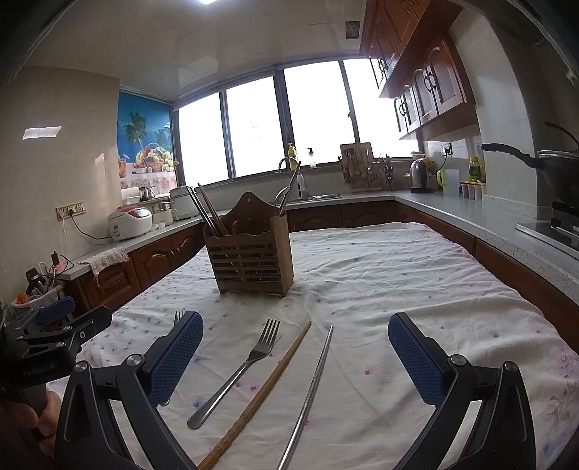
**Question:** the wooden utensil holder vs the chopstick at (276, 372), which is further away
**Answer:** My answer is the wooden utensil holder.

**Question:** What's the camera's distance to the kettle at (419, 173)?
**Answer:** About 125.0 centimetres from the camera.

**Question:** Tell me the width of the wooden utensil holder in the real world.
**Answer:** Close to 15.5 centimetres.

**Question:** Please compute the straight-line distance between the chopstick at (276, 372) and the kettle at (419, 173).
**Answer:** Around 148.0 centimetres, point to point.

